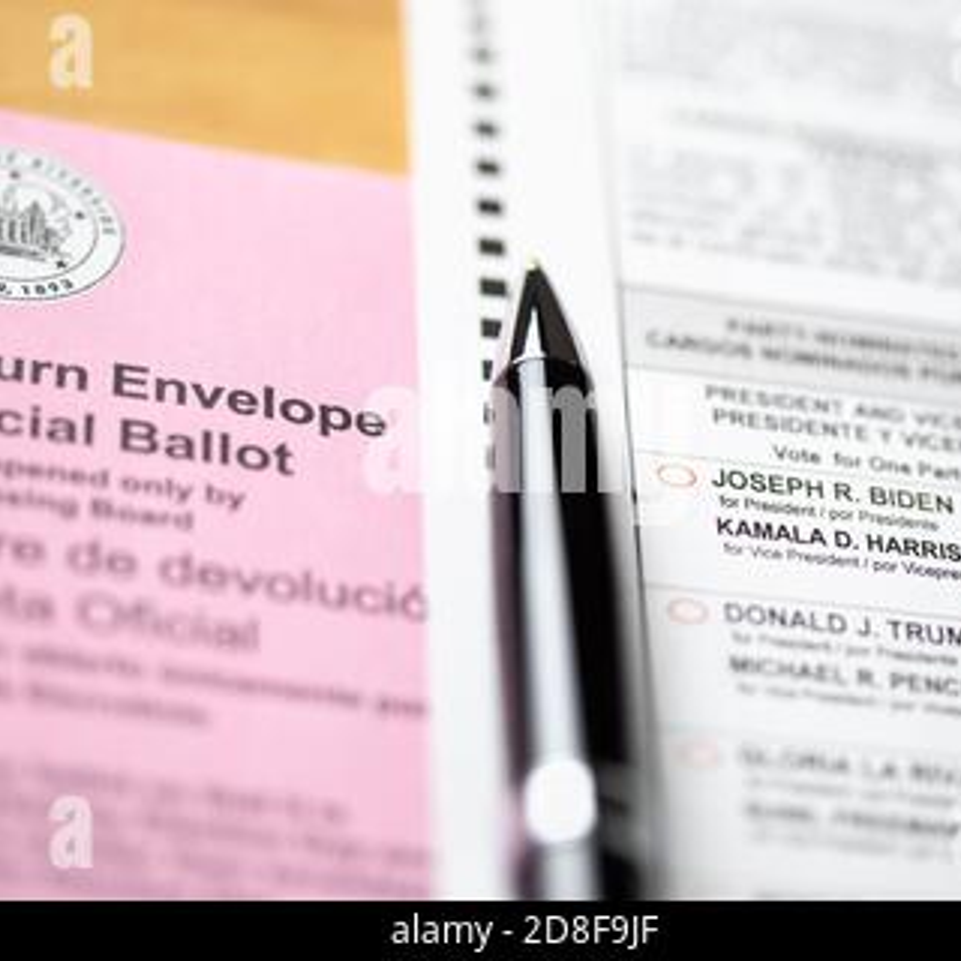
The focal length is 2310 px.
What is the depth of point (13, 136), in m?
0.239
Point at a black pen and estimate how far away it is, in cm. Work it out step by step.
Position in the image: (560, 617)
Opposite edges: (536, 268), (578, 893)
Span in pixels = √((578 − 536)² + (893 − 268)²) = 626 px
Real span ≈ 5.8 cm
Distance = focal length × real span / span in pixels = 2310 × 5.8 / 626 = 21.4 cm
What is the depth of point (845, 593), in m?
0.229
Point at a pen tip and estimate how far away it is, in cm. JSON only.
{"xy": [542, 322], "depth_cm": 23.2}
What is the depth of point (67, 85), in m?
0.246
